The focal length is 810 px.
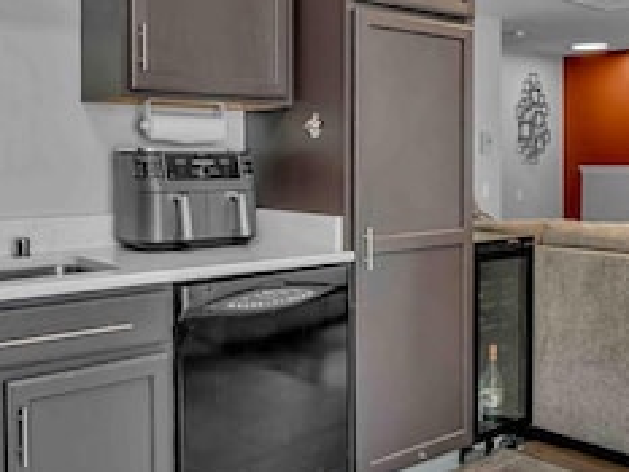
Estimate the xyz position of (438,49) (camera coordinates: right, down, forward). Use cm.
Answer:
(47, -69, 292)

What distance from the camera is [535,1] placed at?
5.74 m

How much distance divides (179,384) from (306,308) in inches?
18.2

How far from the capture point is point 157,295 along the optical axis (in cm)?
234

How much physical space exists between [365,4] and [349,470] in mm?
1582

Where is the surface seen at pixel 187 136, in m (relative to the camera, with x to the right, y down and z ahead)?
(-0.44, -0.37, 2.96)

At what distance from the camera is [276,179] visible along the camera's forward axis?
3048 millimetres

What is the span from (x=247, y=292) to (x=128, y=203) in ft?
2.03

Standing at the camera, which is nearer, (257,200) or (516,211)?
(257,200)

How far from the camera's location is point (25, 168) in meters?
2.77

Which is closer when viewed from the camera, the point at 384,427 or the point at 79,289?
the point at 79,289

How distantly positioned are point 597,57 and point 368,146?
642 cm

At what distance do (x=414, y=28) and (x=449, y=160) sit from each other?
513 millimetres

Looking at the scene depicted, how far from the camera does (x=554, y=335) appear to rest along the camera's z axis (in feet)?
11.0

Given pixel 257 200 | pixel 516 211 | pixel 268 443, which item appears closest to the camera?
pixel 268 443

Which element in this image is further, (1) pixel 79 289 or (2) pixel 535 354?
(2) pixel 535 354

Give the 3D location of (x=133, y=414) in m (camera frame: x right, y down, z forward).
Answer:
(-0.48, 0.48, 2.32)

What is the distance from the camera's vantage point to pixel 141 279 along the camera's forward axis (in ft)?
7.50

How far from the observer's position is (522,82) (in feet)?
26.9

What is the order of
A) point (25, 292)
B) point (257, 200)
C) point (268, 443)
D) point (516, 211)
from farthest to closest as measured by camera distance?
point (516, 211) → point (257, 200) → point (268, 443) → point (25, 292)

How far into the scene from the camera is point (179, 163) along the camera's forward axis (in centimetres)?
280

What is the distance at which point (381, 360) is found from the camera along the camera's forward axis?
2865 millimetres

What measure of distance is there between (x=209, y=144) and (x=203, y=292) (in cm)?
83
